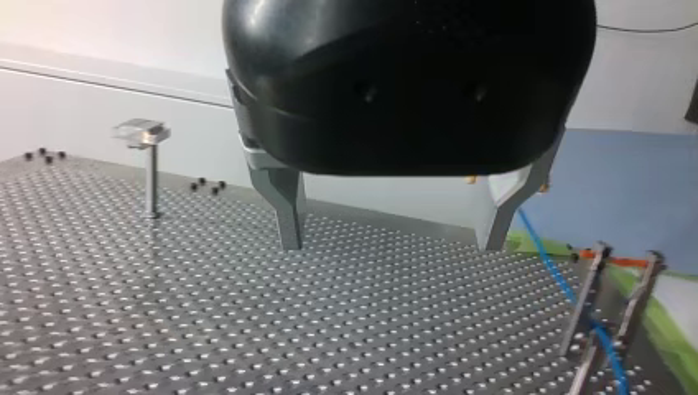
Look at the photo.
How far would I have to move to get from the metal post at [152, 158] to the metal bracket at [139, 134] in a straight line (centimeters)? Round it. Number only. 5
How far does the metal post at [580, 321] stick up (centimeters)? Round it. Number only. 17
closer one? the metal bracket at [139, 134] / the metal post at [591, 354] metal post
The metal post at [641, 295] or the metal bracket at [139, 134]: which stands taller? metal post
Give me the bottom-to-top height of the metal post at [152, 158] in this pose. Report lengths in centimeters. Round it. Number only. 8
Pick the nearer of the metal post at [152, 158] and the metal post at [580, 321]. metal post at [580, 321]
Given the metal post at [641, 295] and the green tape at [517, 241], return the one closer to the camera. metal post
